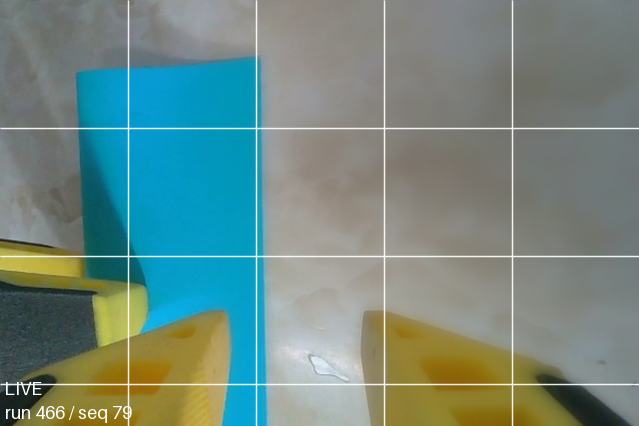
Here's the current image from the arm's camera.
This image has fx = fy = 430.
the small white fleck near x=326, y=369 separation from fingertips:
8 cm
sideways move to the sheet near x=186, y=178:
left 5 cm
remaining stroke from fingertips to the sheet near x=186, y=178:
10 cm
